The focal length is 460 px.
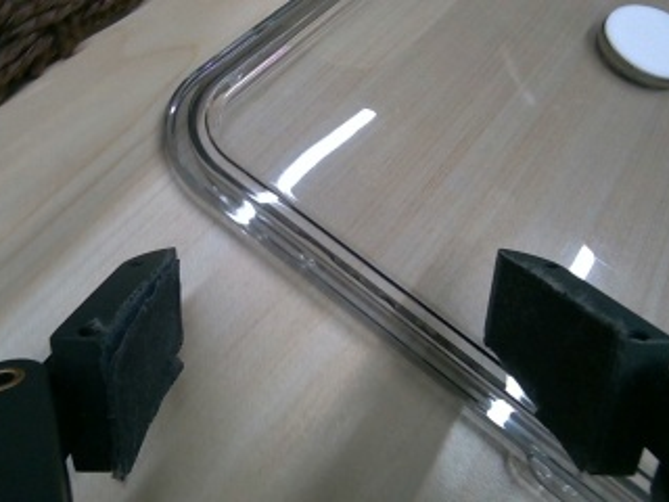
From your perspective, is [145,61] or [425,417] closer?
[425,417]

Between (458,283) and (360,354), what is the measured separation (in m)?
0.03

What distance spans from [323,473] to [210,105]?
0.10 meters

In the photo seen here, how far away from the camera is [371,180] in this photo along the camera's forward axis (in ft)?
0.43

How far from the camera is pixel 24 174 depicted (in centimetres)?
11.2

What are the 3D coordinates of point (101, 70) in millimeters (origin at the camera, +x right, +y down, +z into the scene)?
(-70, -54, 130)

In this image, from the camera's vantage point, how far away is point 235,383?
103mm

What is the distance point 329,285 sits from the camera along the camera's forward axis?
0.383 feet

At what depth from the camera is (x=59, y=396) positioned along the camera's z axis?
60 mm

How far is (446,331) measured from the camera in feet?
0.39

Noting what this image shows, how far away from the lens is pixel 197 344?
4.11 inches

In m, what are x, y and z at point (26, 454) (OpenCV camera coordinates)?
(-0.033, 0.022, 0.046)

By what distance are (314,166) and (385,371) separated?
0.06m

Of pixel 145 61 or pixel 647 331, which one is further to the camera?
pixel 145 61

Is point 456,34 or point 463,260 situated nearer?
point 463,260

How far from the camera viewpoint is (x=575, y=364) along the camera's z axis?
74 millimetres

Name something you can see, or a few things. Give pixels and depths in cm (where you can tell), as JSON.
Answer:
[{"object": "white round knob", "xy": [651, 42], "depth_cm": 16.9}, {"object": "clear plastic lid", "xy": [291, 224]}, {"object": "light wooden table", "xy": [9, 260], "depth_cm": 10.3}]
